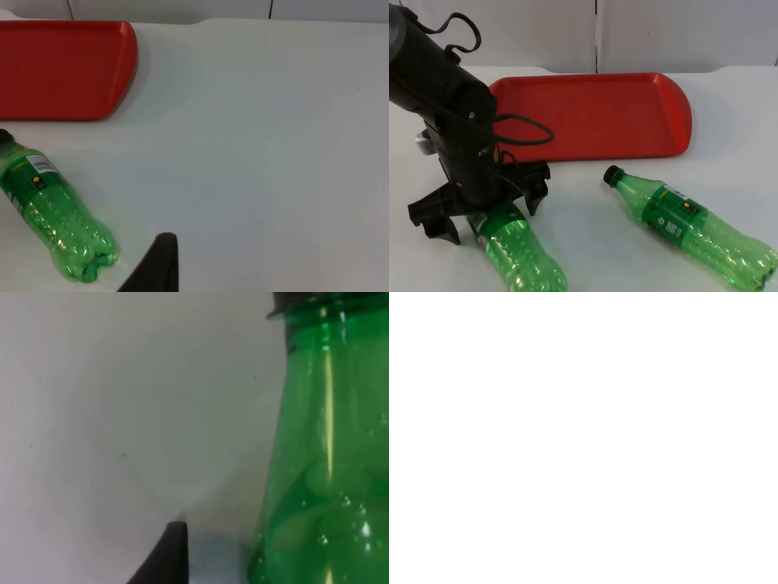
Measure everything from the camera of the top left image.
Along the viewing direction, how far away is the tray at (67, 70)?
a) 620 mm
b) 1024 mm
a) 620 mm
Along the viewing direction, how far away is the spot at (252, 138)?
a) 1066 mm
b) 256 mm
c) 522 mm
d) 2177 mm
c) 522 mm
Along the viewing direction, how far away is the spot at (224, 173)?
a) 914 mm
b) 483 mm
b) 483 mm
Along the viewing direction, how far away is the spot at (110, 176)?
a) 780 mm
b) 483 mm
b) 483 mm
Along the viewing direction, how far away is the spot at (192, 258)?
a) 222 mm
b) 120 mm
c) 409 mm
c) 409 mm
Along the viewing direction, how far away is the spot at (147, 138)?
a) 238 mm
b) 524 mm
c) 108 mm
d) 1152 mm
b) 524 mm
